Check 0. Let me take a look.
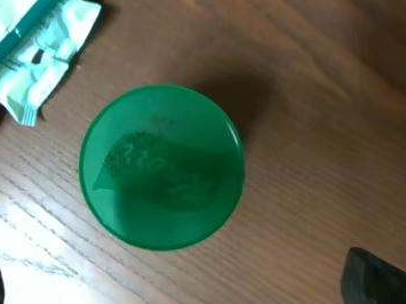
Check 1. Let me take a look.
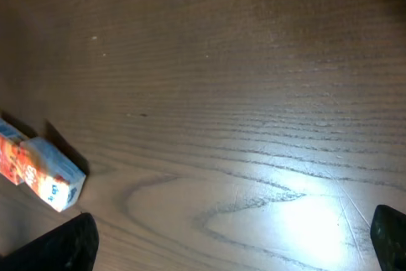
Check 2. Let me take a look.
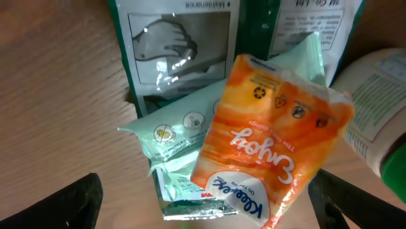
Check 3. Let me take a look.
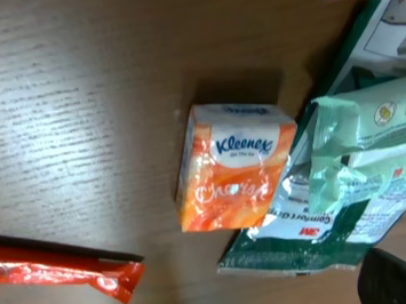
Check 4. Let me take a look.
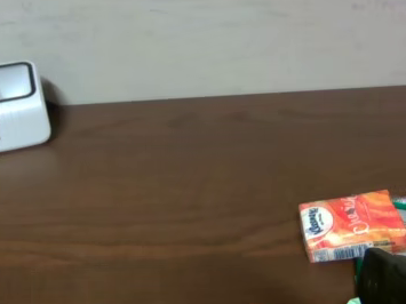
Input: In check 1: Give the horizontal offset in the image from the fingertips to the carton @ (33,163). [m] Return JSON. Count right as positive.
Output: {"right_m": -0.204}
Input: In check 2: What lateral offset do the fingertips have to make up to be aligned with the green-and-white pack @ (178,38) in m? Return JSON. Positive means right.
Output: {"right_m": -0.012}
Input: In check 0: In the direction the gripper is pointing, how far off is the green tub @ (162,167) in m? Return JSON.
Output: {"value_m": 0.048}
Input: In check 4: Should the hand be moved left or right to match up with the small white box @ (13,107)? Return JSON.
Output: {"value": "left"}
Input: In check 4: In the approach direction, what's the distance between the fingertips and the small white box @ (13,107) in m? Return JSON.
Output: {"value_m": 0.385}
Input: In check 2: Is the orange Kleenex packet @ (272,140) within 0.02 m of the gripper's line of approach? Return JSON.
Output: {"value": false}
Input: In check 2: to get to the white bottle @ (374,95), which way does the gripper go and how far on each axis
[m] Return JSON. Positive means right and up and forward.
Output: {"right_m": 0.096, "up_m": 0.033, "forward_m": 0.036}
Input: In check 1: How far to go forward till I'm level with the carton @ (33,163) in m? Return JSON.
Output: {"value_m": 0.171}
